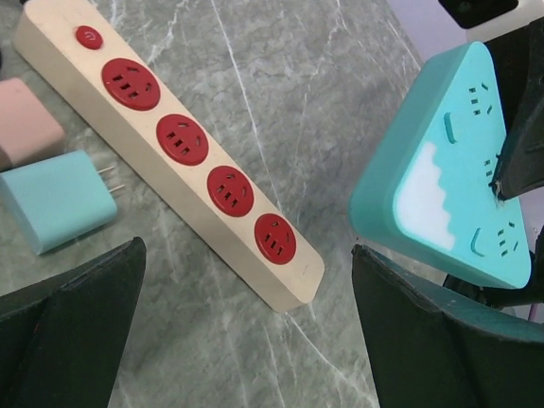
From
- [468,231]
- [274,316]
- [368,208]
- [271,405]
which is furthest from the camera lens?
[274,316]

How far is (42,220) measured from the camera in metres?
0.173

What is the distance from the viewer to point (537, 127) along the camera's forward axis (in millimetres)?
226

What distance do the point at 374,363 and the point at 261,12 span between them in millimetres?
368

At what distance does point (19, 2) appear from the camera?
22.9cm

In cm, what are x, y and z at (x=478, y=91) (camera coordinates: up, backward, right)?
(6.4, -21.1, 11.6)

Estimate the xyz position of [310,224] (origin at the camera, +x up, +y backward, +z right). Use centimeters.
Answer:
(-1.8, -32.6, 3.4)

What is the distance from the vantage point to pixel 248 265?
0.247m

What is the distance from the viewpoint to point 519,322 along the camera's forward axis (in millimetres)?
76

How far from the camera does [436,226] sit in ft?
0.606

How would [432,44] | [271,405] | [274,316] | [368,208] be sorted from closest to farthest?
[368,208] → [271,405] → [274,316] → [432,44]

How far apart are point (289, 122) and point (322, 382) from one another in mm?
226

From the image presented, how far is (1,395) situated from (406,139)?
18.6 cm

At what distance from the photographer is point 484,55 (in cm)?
21.7

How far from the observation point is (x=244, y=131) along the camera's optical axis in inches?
12.34

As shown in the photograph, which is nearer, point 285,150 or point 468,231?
point 468,231

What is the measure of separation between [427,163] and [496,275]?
8.5cm

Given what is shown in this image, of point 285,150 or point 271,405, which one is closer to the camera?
point 271,405

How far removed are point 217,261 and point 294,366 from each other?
0.314 ft

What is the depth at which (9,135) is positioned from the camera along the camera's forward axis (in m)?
0.177

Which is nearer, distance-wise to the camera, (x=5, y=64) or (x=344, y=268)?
(x=5, y=64)

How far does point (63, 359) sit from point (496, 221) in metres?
0.221

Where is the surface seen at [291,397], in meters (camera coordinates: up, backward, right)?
(-0.135, -0.257, 0.014)
